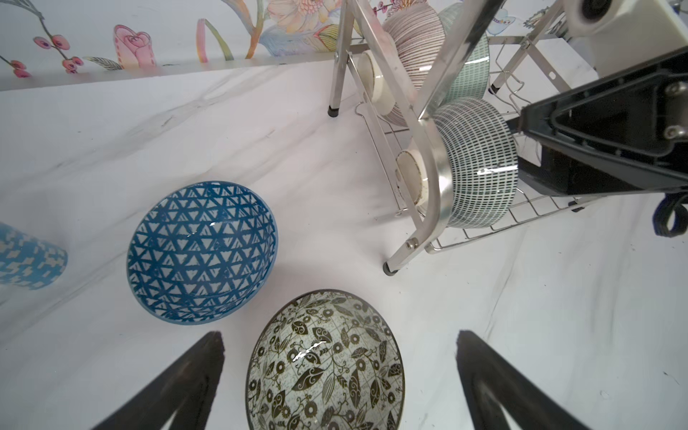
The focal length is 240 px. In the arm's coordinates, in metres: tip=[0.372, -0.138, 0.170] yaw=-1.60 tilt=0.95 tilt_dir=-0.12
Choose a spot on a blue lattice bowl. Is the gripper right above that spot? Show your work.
Blue lattice bowl: pixel (201, 254)
Spot straight below the gripper: (318, 344)
Gap right in the picture: about -0.121 m
Gap up in the picture: about 0.077 m
Picture right, in the arm's axes = (cos(yaw), sin(yaw)) = (cos(-1.60), sin(-1.60)) = (-0.029, -1.000)
Picture up, in the arm's axes = (-sin(yaw), cos(yaw)) = (1.000, -0.029)
Move = gap right * picture right + gap up * picture up = -0.121 * (-0.029, -1.000) + 0.077 * (1.000, -0.029) = (0.081, 0.119) m
New position = tip + move = (0.372, -0.138) + (0.081, 0.119) = (0.453, -0.019) m
Length of the move = sqrt(0.081^2 + 0.119^2) = 0.144 m
Lined up (within 0.02 m)? 0.144 >= 0.02, so no
